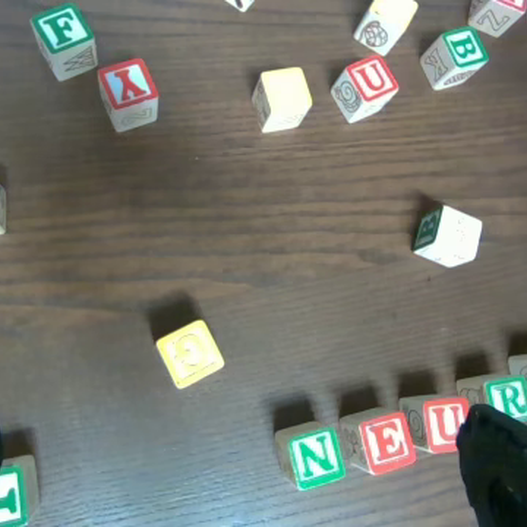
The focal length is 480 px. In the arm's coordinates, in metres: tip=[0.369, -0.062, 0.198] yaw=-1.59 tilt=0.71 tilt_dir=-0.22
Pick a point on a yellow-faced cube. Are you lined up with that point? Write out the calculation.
Yellow-faced cube: at (191, 356)
Going straight down, the gripper lands at: (163, 396)
Gap right in the image ≈ 0.013 m
Gap up in the image ≈ 0.023 m
Image right, in the arm's axes = (cos(yaw), sin(yaw)) = (cos(-1.59), sin(-1.59)) = (-0.019, -1.000)
Image up, in the arm's axes = (-sin(yaw), cos(yaw)) = (1.000, -0.019)
Move = gap right · image right + gap up · image up = 0.013 · (-0.019, -1.000) + 0.023 · (1.000, -0.019) = (0.023, -0.013) m
Goal = tip + move = (0.369, -0.062) + (0.023, -0.013) = (0.392, -0.075) m
Distance to move = √(0.023² + (-0.013)²) = 0.026 m
Lined up (within 0.02 m)? 0.026 ≥ 0.02, so no
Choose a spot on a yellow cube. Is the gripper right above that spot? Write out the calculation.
Yellow cube: at (283, 100)
Going straight down, the gripper lands at: (163, 396)
Gap right in the image ≈ 0.067 m
Gap up in the image ≈ 0.190 m
Image right, in the arm's axes = (cos(yaw), sin(yaw)) = (cos(-1.59), sin(-1.59)) = (-0.019, -1.000)
Image up, in the arm's axes = (-sin(yaw), cos(yaw)) = (1.000, -0.019)
Move = gap right · image right + gap up · image up = 0.067 · (-0.019, -1.000) + 0.190 · (1.000, -0.019) = (0.189, -0.071) m
Goal = tip + move = (0.369, -0.062) + (0.189, -0.071) = (0.558, -0.133) m
Distance to move = √(0.189² + (-0.071)²) = 0.202 m
Lined up (within 0.02 m)? 0.202 ≥ 0.02, so no
